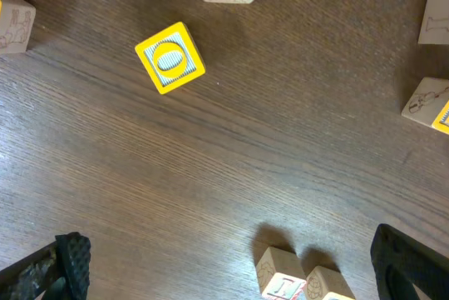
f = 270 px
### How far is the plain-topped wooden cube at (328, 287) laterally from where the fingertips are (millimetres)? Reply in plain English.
91 mm to the right or so.

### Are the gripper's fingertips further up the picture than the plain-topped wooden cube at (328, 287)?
Yes.

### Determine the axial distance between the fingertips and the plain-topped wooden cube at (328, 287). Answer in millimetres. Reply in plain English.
About 85 mm along the axis.

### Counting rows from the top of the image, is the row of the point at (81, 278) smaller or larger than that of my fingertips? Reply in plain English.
The row number is larger for the point at (81, 278).

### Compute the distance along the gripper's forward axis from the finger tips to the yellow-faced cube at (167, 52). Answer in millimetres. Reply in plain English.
88 mm from the fingertips.

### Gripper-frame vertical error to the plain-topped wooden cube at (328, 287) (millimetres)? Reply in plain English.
The up/down move of the end effector in its own frame that lines it up with the plain-topped wooden cube at (328, 287) is 136 mm down.

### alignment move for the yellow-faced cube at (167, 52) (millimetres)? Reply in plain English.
30 mm to the left and 55 mm up in the gripper frame.

